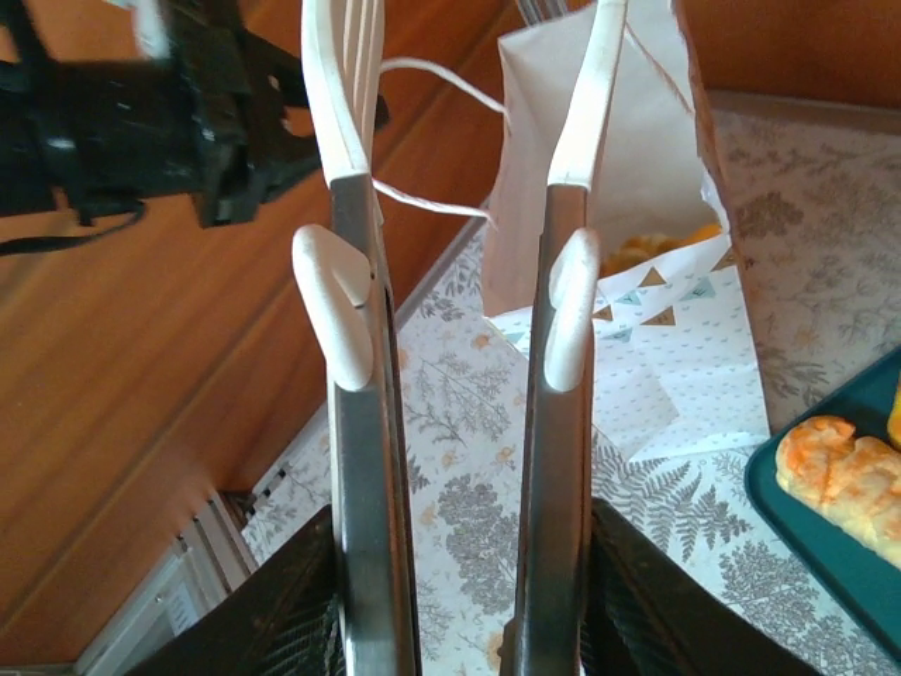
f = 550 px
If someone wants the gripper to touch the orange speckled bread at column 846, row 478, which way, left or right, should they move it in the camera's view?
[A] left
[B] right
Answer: B
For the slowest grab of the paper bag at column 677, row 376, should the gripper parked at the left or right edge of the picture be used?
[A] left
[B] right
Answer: A
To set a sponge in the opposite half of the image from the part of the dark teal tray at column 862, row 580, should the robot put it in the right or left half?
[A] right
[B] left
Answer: B
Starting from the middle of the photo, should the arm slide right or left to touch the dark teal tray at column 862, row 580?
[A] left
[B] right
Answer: B
